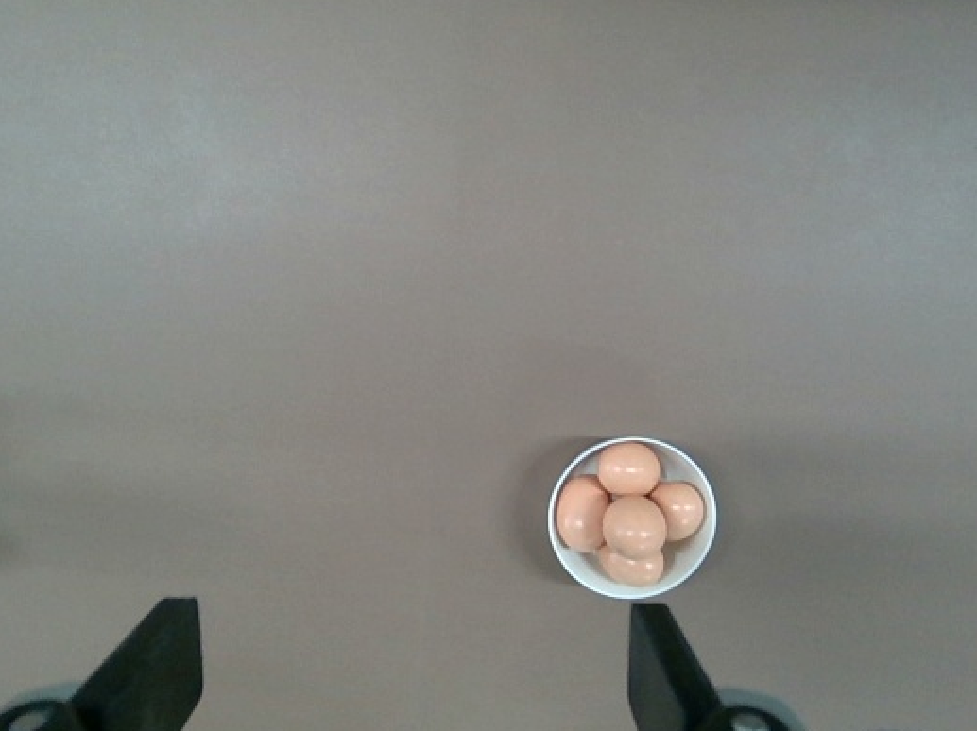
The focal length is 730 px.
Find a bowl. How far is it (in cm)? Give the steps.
Location: (681, 467)
Endpoints: (595, 591), (668, 444)
Size in the image = √((668 − 595)² + (591 − 444)²) = 164 px
Actual size ≈ 11.8 cm
Distance from the camera = focal length × actual size / size in the image = 730 × 11.8 / 164 = 52.5 cm
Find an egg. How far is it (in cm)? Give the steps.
Location: (584, 499)
Endpoints: (574, 548), (588, 477)
Size in the image = √((588 − 574)² + (548 − 477)²) = 72 px
Actual size ≈ 5.0 cm
Distance from the camera = focal length × actual size / size in the image = 730 × 5.0 / 72 = 50.7 cm
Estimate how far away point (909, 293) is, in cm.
53.5
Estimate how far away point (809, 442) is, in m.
0.55
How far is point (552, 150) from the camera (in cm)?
53.0
